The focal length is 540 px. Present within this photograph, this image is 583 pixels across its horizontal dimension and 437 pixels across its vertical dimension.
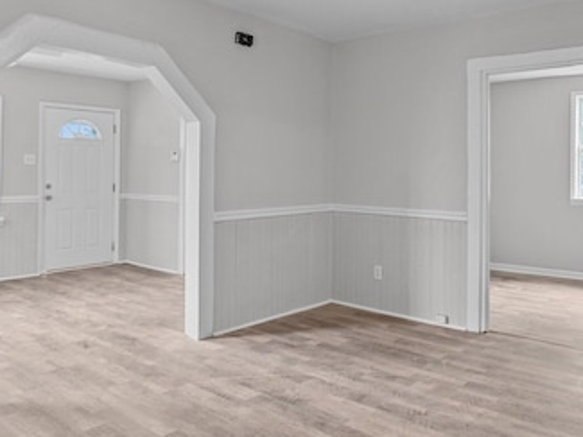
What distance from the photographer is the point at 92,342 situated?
408 centimetres

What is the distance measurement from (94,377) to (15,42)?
6.54 feet

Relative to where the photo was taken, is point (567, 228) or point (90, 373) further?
point (567, 228)

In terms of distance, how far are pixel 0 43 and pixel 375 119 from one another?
118 inches

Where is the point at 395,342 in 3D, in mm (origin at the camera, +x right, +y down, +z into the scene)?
(780, 910, 4055)

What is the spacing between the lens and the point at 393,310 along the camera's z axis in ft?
15.8

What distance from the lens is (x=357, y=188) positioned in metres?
5.02

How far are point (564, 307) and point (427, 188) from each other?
182cm

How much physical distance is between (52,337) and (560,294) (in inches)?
186

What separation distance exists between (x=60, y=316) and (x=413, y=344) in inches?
117

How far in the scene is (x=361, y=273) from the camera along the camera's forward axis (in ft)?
16.5

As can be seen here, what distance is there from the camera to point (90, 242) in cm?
705

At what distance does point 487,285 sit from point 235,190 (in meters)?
2.14

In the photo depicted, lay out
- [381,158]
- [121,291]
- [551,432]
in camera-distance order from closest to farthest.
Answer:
1. [551,432]
2. [381,158]
3. [121,291]

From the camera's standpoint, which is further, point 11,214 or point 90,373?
point 11,214

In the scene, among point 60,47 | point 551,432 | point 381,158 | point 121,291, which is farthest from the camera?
point 121,291

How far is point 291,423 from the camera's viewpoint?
9.22 ft

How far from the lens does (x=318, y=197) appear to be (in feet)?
16.7

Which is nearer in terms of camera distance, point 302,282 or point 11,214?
point 302,282

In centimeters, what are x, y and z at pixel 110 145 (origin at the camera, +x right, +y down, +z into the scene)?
(-233, -97, 717)

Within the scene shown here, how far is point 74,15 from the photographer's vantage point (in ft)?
10.7

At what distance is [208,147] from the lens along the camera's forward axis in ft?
13.3

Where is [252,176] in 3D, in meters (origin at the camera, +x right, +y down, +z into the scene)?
(-0.31, -0.36, 4.45)
